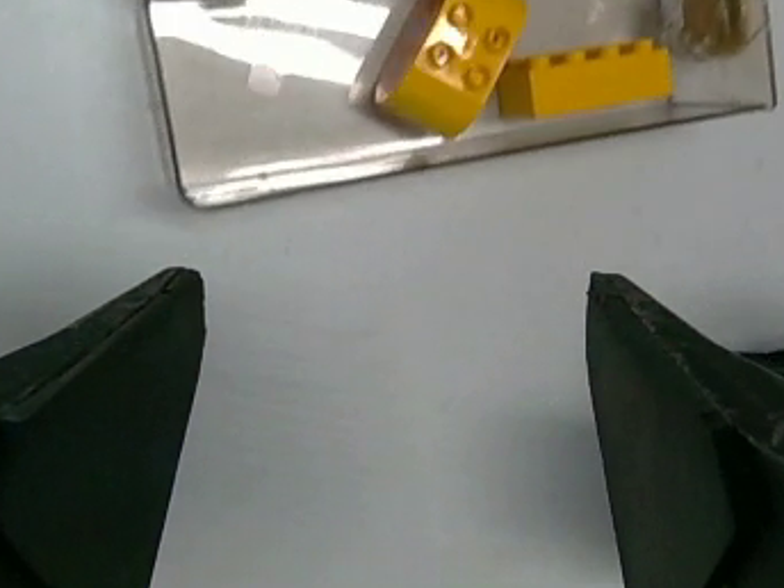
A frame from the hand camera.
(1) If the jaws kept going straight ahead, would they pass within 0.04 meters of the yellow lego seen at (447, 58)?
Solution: No.
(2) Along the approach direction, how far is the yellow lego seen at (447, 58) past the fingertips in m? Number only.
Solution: 0.162
